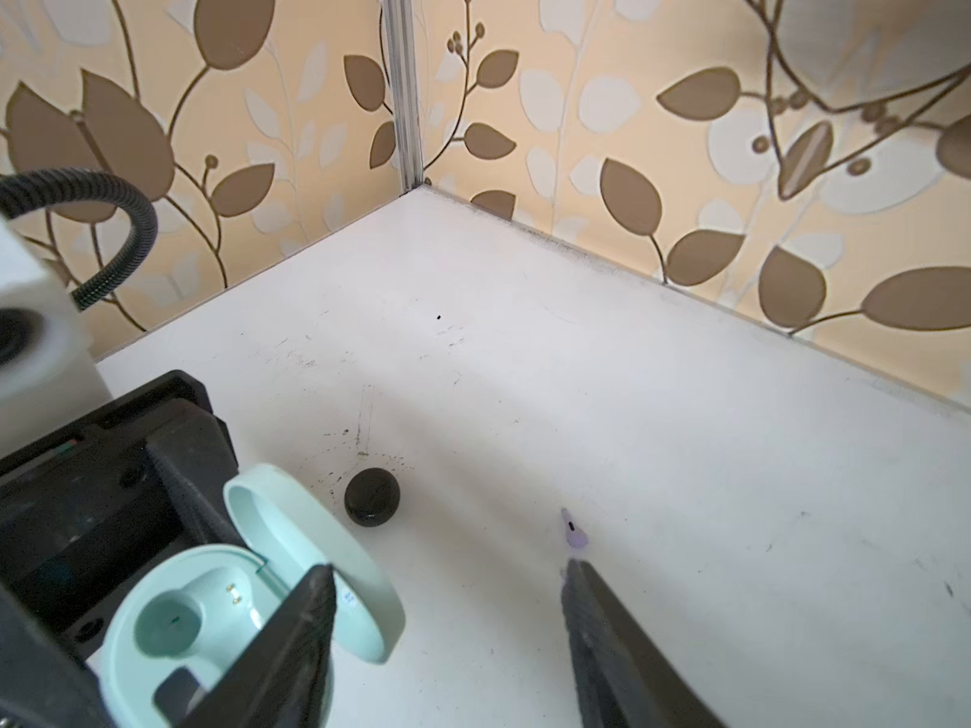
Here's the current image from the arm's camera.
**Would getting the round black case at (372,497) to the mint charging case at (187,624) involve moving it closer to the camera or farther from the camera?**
closer

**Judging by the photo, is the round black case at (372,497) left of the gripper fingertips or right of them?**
left

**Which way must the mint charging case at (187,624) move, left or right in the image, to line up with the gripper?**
right

